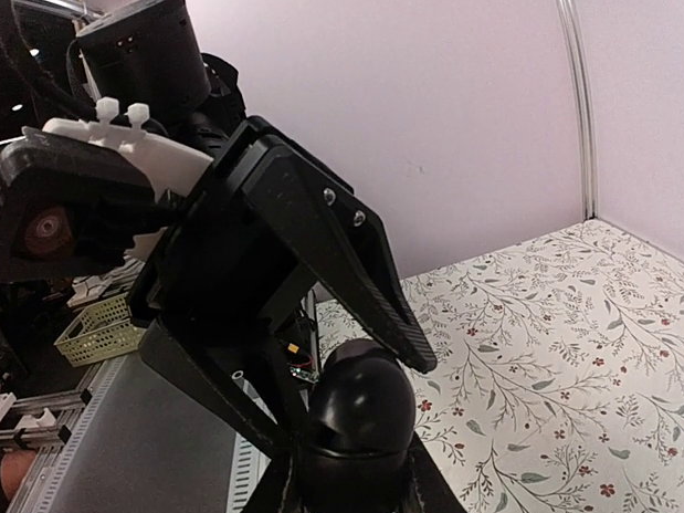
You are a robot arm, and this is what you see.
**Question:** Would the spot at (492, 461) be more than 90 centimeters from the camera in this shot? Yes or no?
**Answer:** No.

